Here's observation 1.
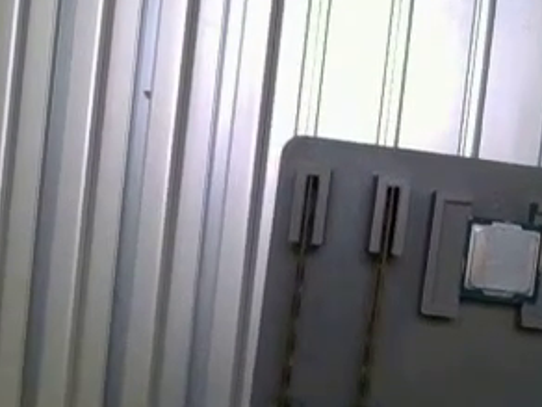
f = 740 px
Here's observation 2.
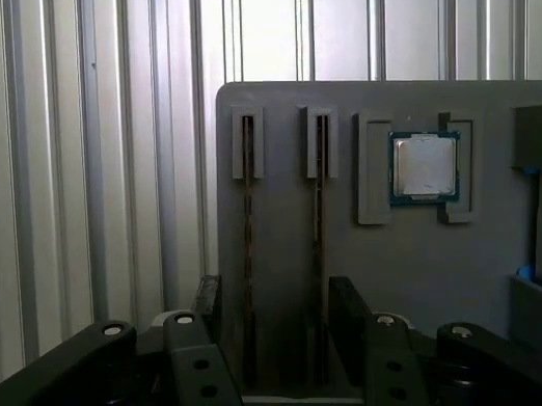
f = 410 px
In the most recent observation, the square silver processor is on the right.
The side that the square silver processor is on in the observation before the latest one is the right.
